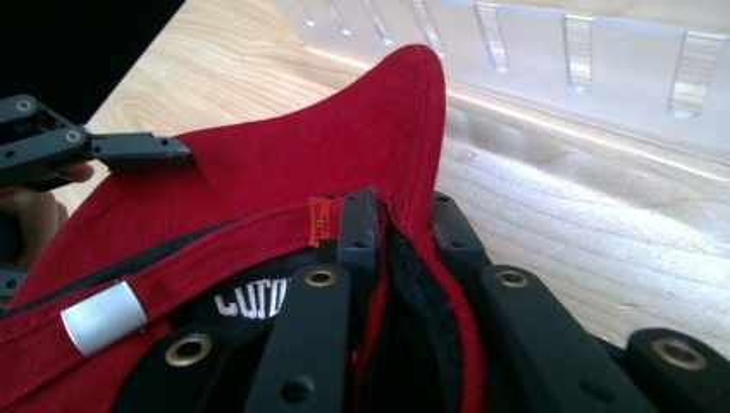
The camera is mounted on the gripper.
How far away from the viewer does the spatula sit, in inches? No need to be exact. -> no spatula visible
Give me the depth of the surface at x=529, y=104. (in inches) No need to be exact. -> 8
From this vantage point, how far off is the surface at x=522, y=128, in inches? No need to be exact. -> 8
